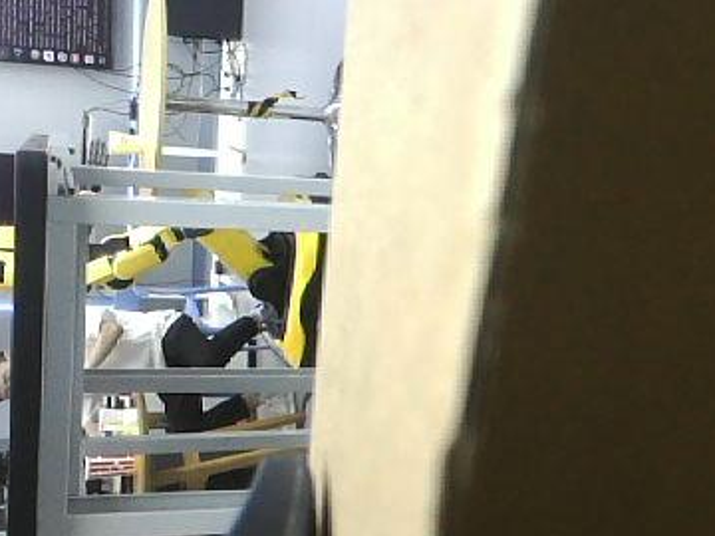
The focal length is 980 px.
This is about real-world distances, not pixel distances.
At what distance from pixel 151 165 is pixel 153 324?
82.3cm

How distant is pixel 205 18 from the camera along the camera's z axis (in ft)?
17.388

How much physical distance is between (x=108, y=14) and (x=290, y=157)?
1.793 m

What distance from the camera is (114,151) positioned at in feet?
10.935

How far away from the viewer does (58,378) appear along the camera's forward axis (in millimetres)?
1586

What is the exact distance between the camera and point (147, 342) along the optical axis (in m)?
3.437

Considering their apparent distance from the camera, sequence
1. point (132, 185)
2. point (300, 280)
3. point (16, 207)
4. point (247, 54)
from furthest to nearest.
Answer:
point (247, 54) > point (300, 280) > point (132, 185) > point (16, 207)

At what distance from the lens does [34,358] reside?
1.562 m

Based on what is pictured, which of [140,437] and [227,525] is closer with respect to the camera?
[227,525]

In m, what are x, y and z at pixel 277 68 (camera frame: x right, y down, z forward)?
(-0.369, -0.917, 4.490)

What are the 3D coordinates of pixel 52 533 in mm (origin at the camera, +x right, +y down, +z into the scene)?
(-506, 441, 1619)

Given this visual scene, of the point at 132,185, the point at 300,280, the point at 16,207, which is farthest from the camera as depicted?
the point at 300,280

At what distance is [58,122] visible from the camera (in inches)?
207.67

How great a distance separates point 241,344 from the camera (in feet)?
11.318

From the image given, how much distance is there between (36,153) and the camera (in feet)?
4.972

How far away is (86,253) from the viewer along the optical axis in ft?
5.412

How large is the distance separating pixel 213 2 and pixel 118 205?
3.948 meters

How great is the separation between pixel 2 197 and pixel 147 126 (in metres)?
1.570

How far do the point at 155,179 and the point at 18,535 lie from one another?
81.9cm

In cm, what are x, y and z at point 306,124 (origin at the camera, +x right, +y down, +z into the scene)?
(-20.2, -57.6, 390.6)

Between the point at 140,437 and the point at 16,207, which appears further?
the point at 140,437

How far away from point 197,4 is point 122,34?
1.434 feet

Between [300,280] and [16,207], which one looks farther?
[300,280]
